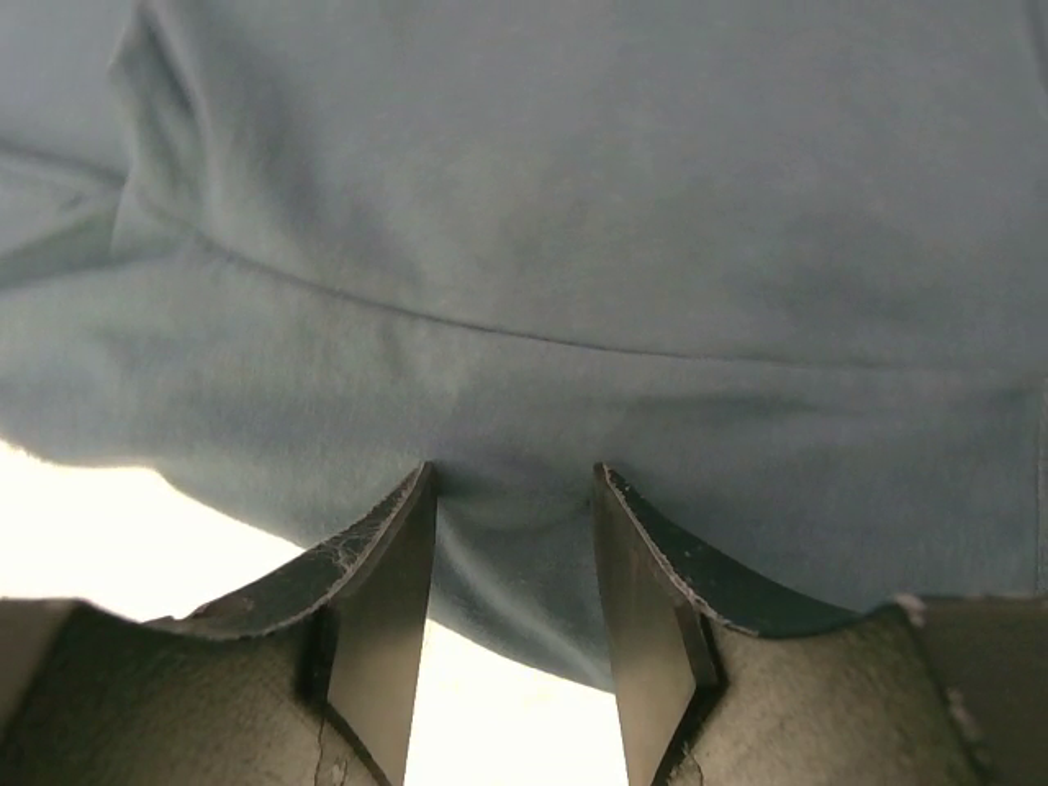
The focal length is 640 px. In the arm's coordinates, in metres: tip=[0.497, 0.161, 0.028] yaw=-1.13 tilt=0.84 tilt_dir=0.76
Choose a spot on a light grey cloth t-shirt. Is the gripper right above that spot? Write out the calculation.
Light grey cloth t-shirt: at (711, 246)
Where the gripper would land: (517, 480)
Gap right in the picture ≈ 0.044 m
Gap up in the picture ≈ 0.052 m
Picture right, in the arm's axes = (cos(yaw), sin(yaw)) = (cos(-1.13), sin(-1.13)) = (0.427, -0.904)
Picture up, in the arm's axes = (-sin(yaw), cos(yaw)) = (0.904, 0.427)
Move = gap right × picture right + gap up × picture up = 0.044 × (0.427, -0.904) + 0.052 × (0.904, 0.427) = (0.066, -0.018) m
Target = tip + move = (0.497, 0.161) + (0.066, -0.018) = (0.563, 0.143) m
Distance to move = √(0.066² + (-0.018)²) = 0.068 m
Lined up (within 0.02 m)? 0.068 ≥ 0.02, so no
